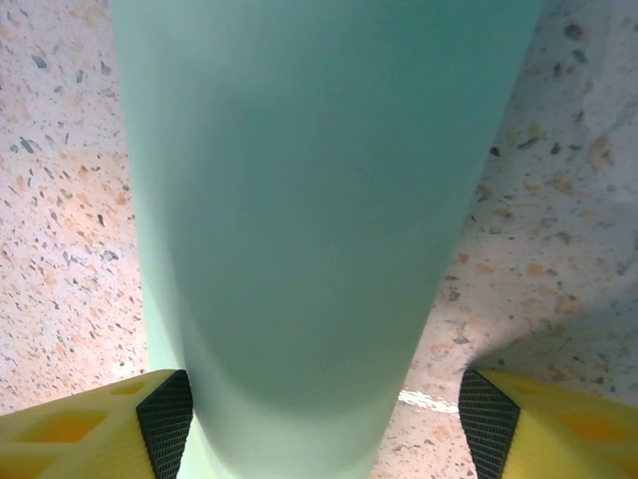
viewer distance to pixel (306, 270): 0.08 m.
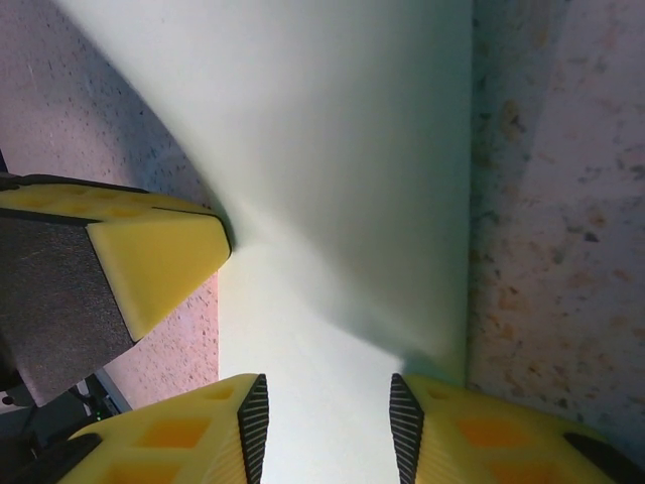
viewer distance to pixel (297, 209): 0.10 m.
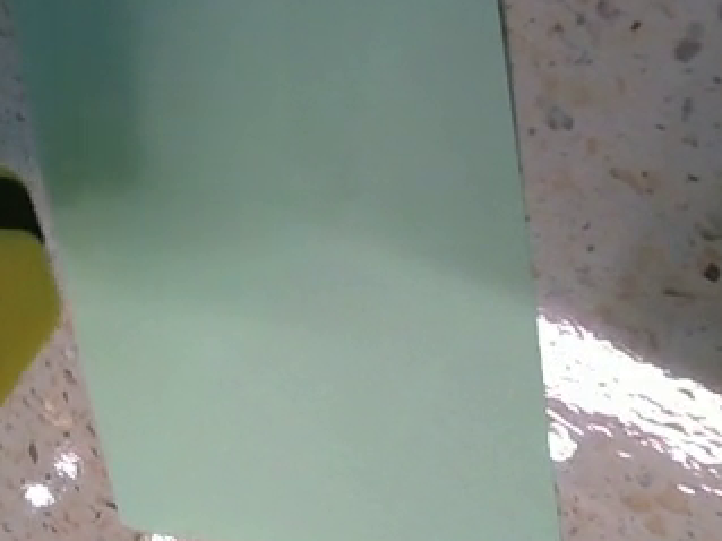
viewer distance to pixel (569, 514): 0.13 m.
